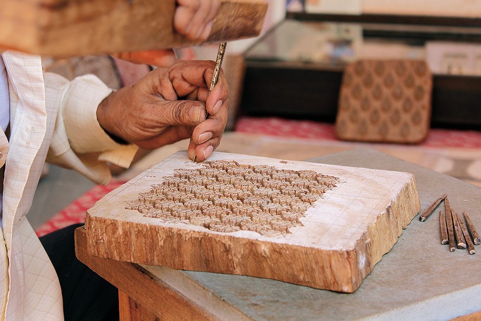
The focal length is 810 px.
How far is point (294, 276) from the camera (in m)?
0.69
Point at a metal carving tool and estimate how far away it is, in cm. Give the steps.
Pixel: (216, 71)
Edges: (193, 161), (224, 42)
Apparent size = sqrt((224 - 193)^2 + (161 - 42)^2) = 123 px
Physical size ≈ 13.0 cm
Depth = focal length * physical size / apparent size = 810 * 13.0 / 123 = 85.6 cm
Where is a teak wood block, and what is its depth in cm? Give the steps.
Pixel: (252, 253)
Edges: (88, 233), (410, 220)
Apparent size = sqrt((410 - 88)^2 + (233 - 220)^2) = 322 px
Physical size ≈ 28.8 cm
Depth = focal length * physical size / apparent size = 810 * 28.8 / 322 = 72.4 cm
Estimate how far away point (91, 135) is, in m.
0.96
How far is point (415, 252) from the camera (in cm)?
74.6
